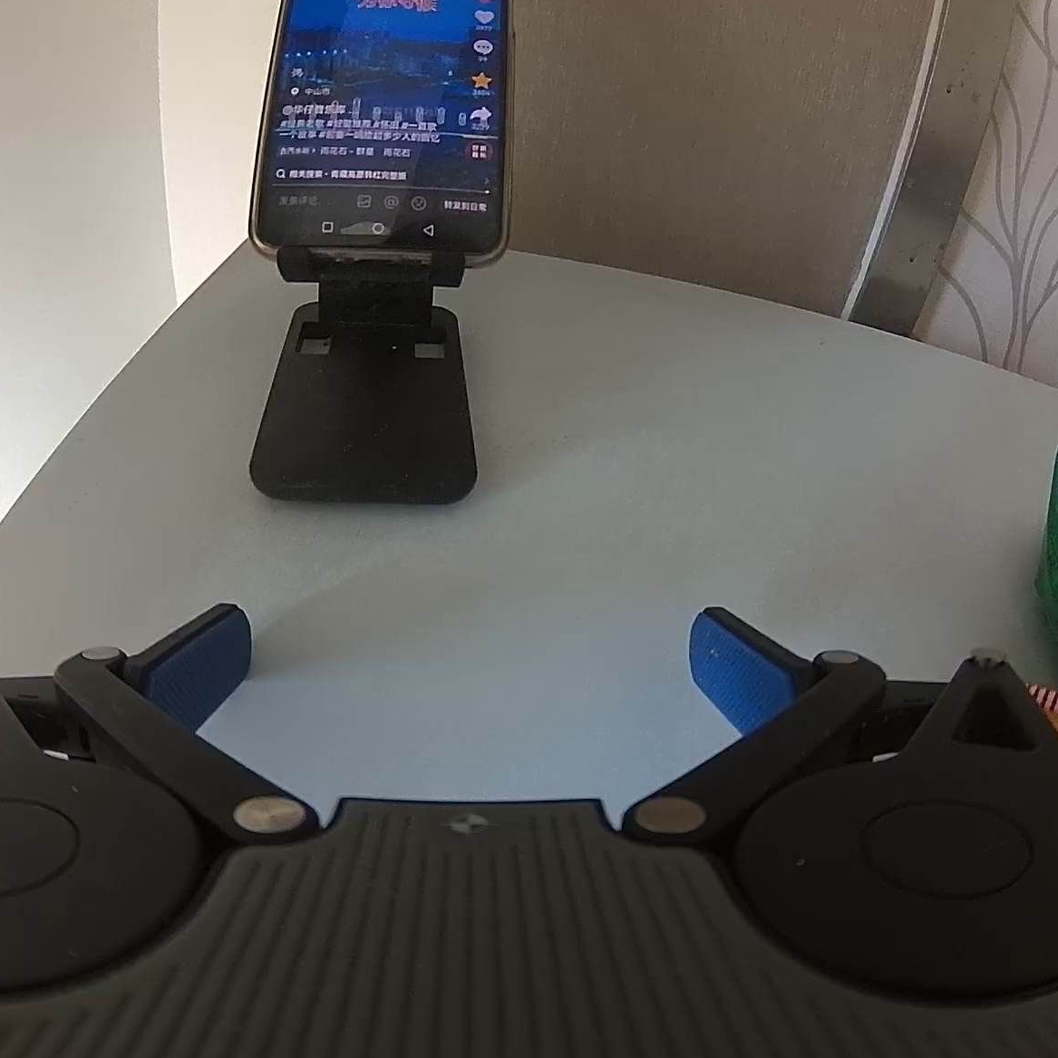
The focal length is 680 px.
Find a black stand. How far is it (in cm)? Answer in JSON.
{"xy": [364, 421], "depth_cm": 21.3}
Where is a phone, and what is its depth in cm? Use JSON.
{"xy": [384, 113], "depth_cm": 18.8}
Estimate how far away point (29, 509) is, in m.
0.18
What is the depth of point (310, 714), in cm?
14.2
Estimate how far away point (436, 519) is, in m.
0.20
